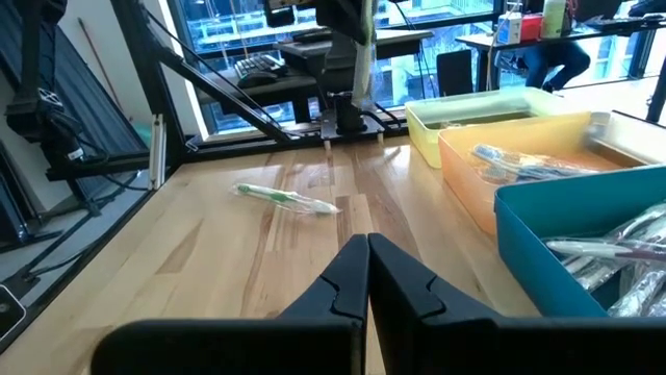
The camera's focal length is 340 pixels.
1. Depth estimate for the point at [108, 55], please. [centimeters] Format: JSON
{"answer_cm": 290.7}
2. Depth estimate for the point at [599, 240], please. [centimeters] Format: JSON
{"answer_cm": 30.5}
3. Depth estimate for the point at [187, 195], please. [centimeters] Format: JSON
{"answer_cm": 56.2}
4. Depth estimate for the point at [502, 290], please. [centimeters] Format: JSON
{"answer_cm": 30.3}
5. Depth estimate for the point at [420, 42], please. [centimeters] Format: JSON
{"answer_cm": 111.1}
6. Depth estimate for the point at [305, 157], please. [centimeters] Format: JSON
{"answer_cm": 64.6}
